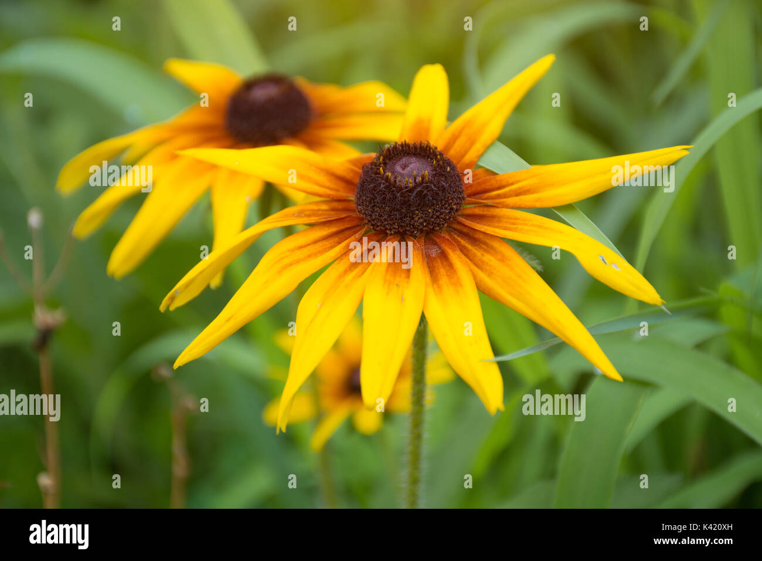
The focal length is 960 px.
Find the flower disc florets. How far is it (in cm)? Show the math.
Pixel: (409, 189)
Opposite edges: (354, 196), (462, 183)
Size in the image = √((462 - 354)² + (196 - 183)²) = 109 px
Physical size ≈ 1.9 cm
Distance = focal length × physical size / size in the image = 960 × 1.9 / 109 = 16.7 cm
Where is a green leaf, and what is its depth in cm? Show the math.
Pixel: (625, 324)
Opposite edges: (490, 360), (717, 298)
Size in the image = √((717 - 490)² + (360 - 298)²) = 235 px
Physical size ≈ 4.1 cm
Distance = focal length × physical size / size in the image = 960 × 4.1 / 235 = 16.7 cm
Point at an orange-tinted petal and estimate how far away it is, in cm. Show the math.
Pixel: (564, 241)
Opposite edges: (462, 209), (662, 301)
Size in the image = √((662 - 462)² + (301 - 209)²) = 220 px
Physical size ≈ 3.6 cm
Distance = focal length × physical size / size in the image = 960 × 3.6 / 220 = 15.7 cm
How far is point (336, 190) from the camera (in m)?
0.175
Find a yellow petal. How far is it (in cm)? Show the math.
Pixel: (567, 179)
Opposite edges: (469, 196), (687, 152)
Size in the image = √((687 - 469)² + (196 - 152)²) = 222 px
Physical size ≈ 3.8 cm
Distance = focal length × physical size / size in the image = 960 × 3.8 / 222 = 16.4 cm
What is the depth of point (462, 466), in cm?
22.8
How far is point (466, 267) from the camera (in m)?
0.159
